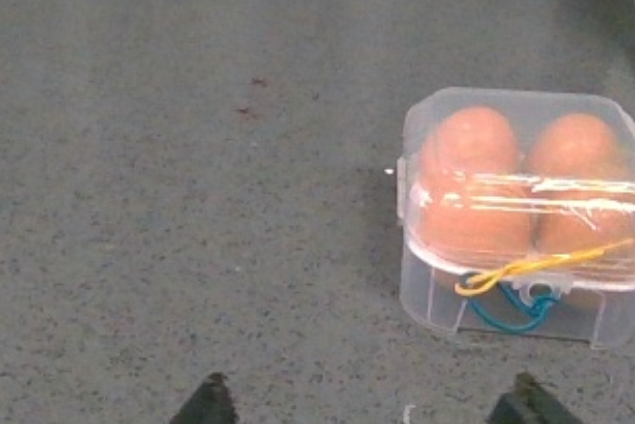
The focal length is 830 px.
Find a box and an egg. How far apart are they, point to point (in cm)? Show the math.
Box: at (538, 207), depth ≈ 29.9 cm
Egg: at (580, 145), depth ≈ 33.6 cm
Offset across the image ≈ 3.9 cm
Depth offset = 33.6 − 29.9 = 3.7 cm
Total distance = √(offset across the image² + depth offset²) = √(3.9² + 3.7²) = 5.4 cm
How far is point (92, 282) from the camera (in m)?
0.338
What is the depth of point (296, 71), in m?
0.538
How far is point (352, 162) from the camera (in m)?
0.435
